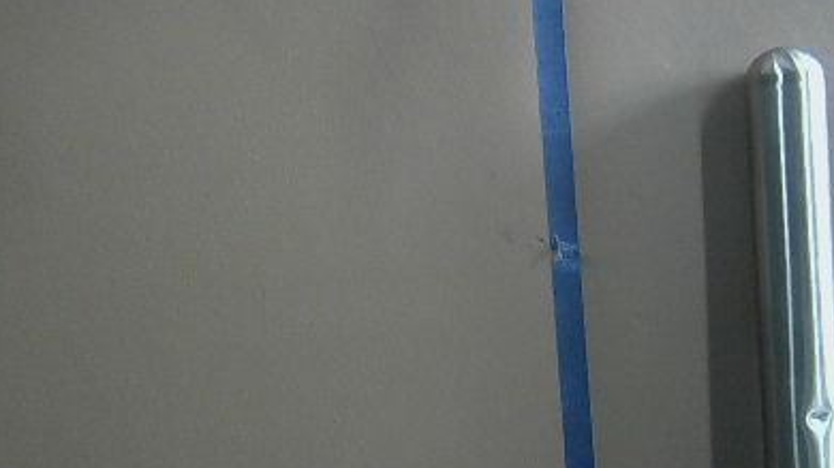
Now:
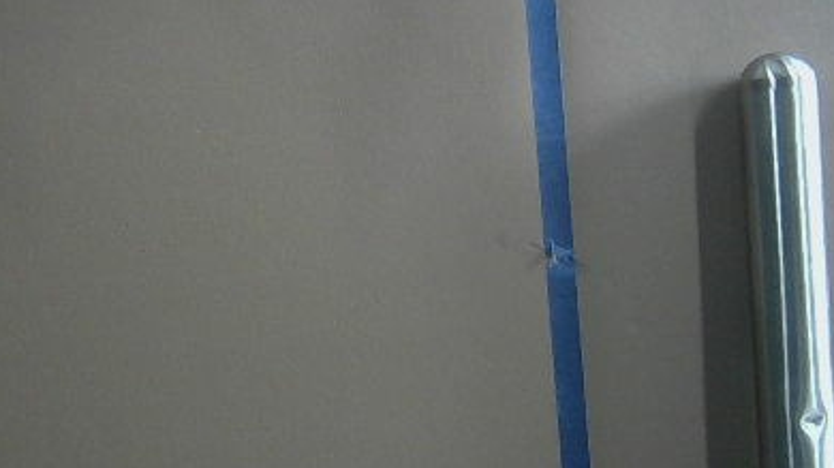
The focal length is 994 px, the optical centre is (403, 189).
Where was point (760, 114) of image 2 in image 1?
[767, 109]
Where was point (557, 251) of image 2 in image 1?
[562, 246]
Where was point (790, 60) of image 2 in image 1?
[797, 55]
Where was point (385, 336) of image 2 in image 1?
[389, 330]
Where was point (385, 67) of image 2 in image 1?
[390, 60]
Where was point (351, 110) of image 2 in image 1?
[356, 103]
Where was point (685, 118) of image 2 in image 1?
[691, 113]
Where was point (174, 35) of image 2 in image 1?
[178, 27]
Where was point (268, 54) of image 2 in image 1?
[272, 46]
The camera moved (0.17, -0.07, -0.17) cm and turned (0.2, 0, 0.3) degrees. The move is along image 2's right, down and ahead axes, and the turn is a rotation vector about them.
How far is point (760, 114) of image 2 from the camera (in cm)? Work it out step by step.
Same point in image 1: (767, 109)
Lens distortion: small
Corrected for the turn = (767, 109) rotated by (-0.2, 0, -0.3) degrees = (766, 111)
Parallax in x = 766 - 760 = 6 px, too small to triangulate
Depth by eye ≈ 32.4 cm
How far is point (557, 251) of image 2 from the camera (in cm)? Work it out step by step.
Same point in image 1: (562, 246)
Lens distortion: small
Corrected for the turn = (562, 246) rotated by (-0.2, 0, -0.3) degrees = (562, 249)
Parallax in x = 562 - 557 = 5 px, too small to triangulate
Depth by eye ≈ 34.1 cm
